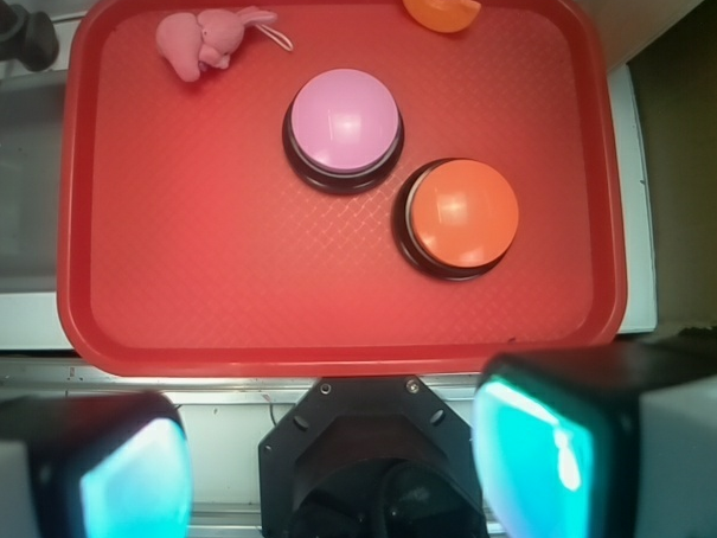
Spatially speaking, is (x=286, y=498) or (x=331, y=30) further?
(x=331, y=30)

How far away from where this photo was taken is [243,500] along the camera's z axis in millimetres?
275

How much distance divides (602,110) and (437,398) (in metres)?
0.249

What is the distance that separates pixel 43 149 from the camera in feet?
0.922

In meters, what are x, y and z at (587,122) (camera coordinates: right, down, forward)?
(0.179, -0.114, 0.303)

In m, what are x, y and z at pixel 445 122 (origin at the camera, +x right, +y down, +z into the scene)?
(0.067, -0.113, 0.303)

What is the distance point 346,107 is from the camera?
0.871 feet

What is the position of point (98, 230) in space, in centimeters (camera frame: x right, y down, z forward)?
(-19.6, -2.9, 27.8)

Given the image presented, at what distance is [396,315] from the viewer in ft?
0.960

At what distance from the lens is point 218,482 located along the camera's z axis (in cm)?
27.4

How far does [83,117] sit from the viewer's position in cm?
27.6

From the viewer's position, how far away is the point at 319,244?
0.955 ft

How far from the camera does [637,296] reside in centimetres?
31.1

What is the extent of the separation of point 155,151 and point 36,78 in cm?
12.8

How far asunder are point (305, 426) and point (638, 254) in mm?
293

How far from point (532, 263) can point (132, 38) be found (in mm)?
363

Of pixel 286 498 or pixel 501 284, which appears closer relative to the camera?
pixel 286 498

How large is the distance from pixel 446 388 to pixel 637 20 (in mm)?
291

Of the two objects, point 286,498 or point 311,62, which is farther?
point 311,62

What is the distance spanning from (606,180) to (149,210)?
0.344 meters

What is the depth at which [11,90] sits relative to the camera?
28.1cm
